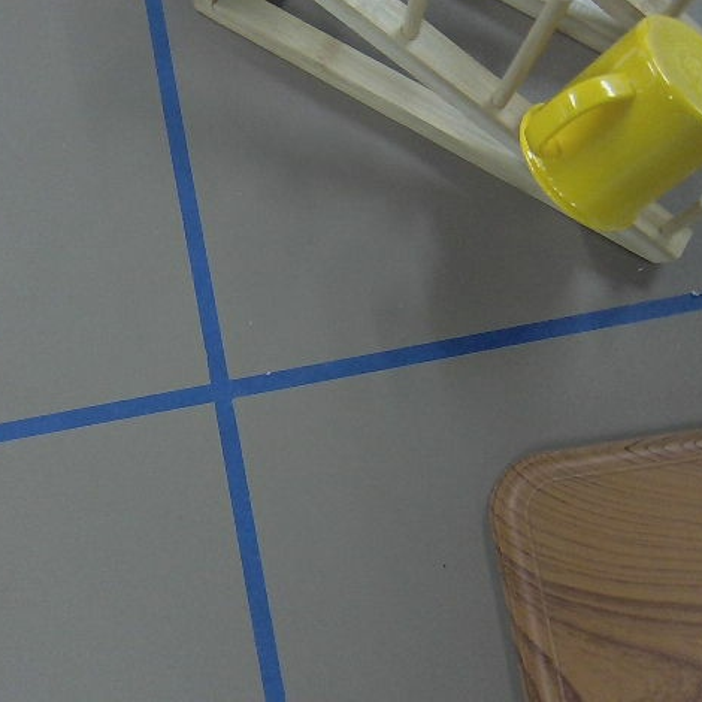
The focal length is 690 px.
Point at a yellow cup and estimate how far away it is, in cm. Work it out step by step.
Position in the image: (656, 108)
Edges: (589, 66), (679, 181)
Apparent size = √((679 − 589)² + (181 − 66)²) = 146 px
Actual size ≈ 6.5 cm
Depth = focal length × actual size ÷ apparent size = 690 × 6.5 ÷ 146 = 30.7 cm
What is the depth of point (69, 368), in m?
0.379
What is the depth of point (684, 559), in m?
0.341
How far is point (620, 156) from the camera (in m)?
0.300
